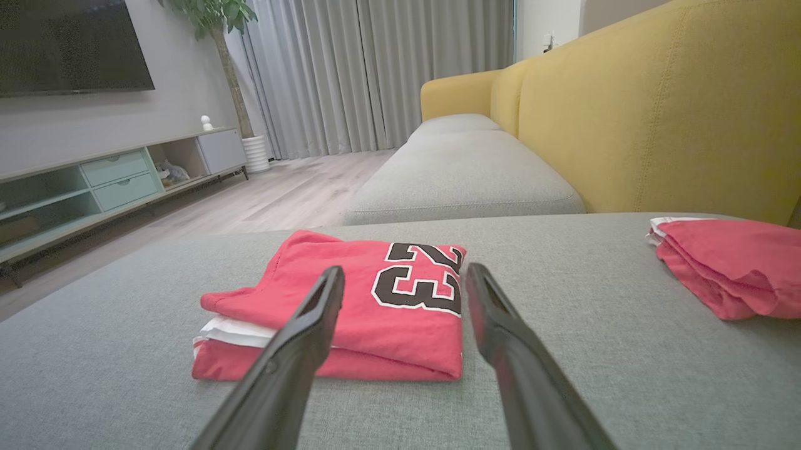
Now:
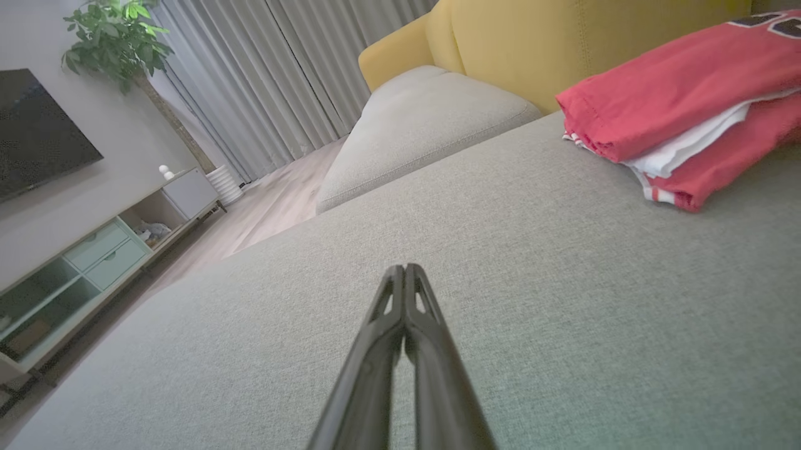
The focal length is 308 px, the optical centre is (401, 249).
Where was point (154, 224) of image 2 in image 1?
[176, 166]
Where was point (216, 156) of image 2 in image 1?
[258, 125]
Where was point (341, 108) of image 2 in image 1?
[390, 124]
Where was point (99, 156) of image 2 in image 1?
[150, 86]
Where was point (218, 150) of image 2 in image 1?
[261, 120]
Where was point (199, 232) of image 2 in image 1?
[215, 189]
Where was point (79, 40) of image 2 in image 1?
out of view
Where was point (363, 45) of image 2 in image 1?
[430, 76]
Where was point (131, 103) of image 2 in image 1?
[199, 50]
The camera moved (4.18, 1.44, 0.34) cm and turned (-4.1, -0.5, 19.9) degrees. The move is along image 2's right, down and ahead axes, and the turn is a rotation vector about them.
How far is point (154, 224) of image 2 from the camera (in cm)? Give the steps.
In image 1: (176, 166)
Lens distortion: small
With the camera's turn undone = (176, 166) rotated by (4.1, 0.5, -19.9) degrees = (159, 225)
Parallax in x = 159 - 154 = 5 px, too small to triangulate
Estimated depth ≈ 242.9 cm
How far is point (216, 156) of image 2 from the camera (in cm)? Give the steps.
In image 1: (258, 125)
Lens distortion: small
With the camera's turn undone = (258, 125) rotated by (4.1, 0.5, -19.9) degrees = (219, 157)
Parallax in x = 219 - 216 = 3 px, too small to triangulate
Estimated depth ≈ 367.5 cm
